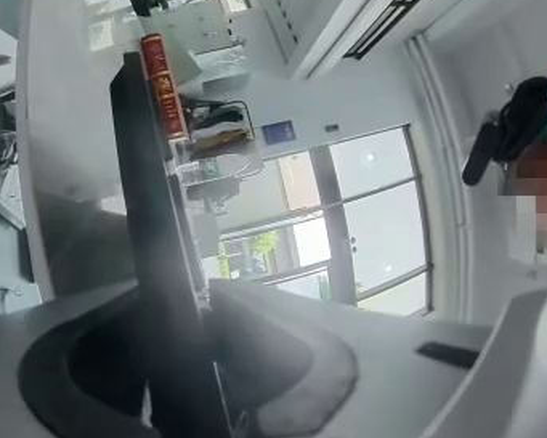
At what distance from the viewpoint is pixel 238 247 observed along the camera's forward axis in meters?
3.50

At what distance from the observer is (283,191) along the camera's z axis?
11.475 ft

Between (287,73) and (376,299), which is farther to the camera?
(376,299)

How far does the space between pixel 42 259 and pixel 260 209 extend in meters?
3.40

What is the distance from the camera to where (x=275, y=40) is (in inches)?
112.68

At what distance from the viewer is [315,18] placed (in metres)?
2.03

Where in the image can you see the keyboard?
(156, 262)

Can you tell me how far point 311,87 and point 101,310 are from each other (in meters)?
3.60

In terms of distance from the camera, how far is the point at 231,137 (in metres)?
2.70

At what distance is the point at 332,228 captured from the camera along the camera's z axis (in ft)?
12.30

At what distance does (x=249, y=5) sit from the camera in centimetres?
275.2

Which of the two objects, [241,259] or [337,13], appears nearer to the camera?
[337,13]

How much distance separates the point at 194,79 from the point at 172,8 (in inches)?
45.45

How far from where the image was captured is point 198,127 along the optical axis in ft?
8.39

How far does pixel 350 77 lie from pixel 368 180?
58.89 inches

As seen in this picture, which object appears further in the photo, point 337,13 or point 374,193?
point 374,193

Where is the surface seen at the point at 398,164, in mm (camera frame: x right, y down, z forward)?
(1990, -764, 3848)

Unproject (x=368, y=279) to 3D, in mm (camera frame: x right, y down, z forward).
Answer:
(1518, 978, 4100)
